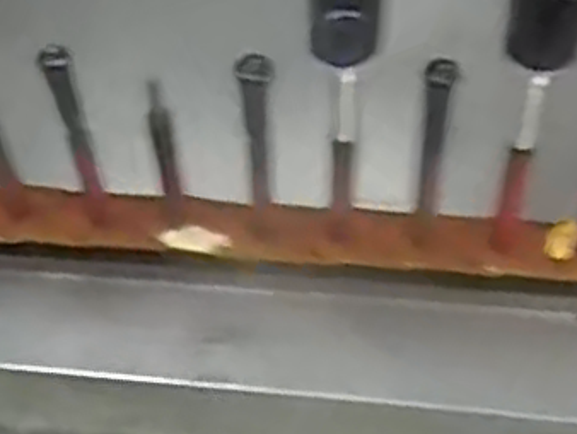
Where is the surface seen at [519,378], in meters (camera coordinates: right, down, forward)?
(0.152, 0.107, 0.718)

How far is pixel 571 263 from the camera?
2.255 ft

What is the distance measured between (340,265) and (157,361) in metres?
0.145

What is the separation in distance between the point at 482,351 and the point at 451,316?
31mm

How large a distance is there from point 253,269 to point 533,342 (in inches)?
7.45

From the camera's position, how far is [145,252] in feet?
2.389

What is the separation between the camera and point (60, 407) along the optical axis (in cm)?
75.9

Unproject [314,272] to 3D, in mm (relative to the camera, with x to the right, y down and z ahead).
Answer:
(17, 37, 716)

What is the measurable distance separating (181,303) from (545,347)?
242 mm

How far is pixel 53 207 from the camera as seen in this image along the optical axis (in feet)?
2.407

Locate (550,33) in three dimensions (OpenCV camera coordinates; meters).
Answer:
(0.128, -0.089, 0.551)

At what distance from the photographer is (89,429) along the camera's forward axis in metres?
0.756

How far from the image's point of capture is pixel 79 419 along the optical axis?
2.481 ft

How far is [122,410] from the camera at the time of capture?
2.461ft

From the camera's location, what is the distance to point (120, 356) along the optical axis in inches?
29.32

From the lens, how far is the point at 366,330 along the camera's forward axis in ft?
2.378

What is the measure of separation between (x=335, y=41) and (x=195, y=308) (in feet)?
0.765
